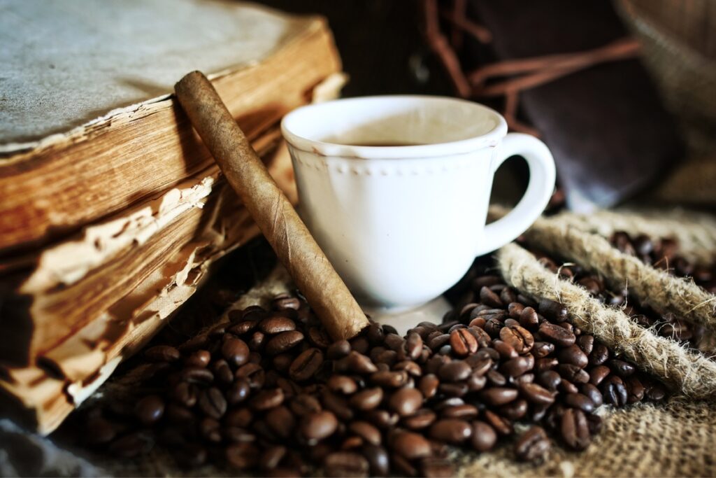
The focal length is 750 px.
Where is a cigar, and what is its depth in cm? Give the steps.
Position in the image: (270, 208)
Opposite edges: (184, 78), (352, 335)
Size in the image = √((352 - 184)² + (335 - 78)²) = 307 px
Real size ≈ 9.8 cm
Distance from the camera = focal length · real size / size in the image = 750 · 9.8 / 307 = 23.9 cm
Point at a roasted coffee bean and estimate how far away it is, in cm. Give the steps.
Position in the image: (575, 429)
Opposite edges: (570, 409), (580, 449)
Size in the image = √((580 - 570)² + (449 - 409)²) = 41 px
Real size ≈ 1.2 cm
Distance from the camera = focal length · real size / size in the image = 750 · 1.2 / 41 = 22.0 cm
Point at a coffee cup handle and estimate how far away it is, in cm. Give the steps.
Position in the image: (531, 194)
Opposite edges: (504, 244), (535, 138)
Size in the image = √((535 - 504)² + (244 - 138)²) = 110 px
Real size ≈ 3.8 cm
Distance from the camera = focal length · real size / size in the image = 750 · 3.8 / 110 = 25.9 cm
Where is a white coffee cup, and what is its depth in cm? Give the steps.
Position in the image: (408, 190)
Opposite edges: (296, 182), (547, 197)
Size in the image = √((547 - 296)² + (197 - 182)²) = 251 px
Real size ≈ 8.1 cm
Distance from the camera = focal length · real size / size in the image = 750 · 8.1 / 251 = 24.2 cm
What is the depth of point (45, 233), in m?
0.203
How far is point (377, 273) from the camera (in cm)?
24.2
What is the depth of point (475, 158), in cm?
22.9
